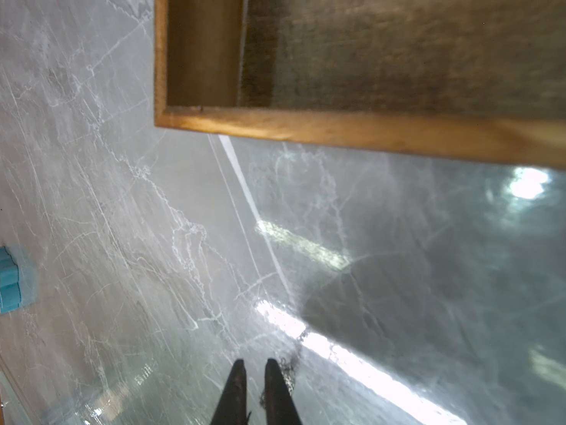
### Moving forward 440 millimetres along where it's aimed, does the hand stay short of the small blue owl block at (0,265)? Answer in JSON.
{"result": false}

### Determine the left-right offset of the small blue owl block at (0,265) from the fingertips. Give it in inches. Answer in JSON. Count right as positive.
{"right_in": -12.3}

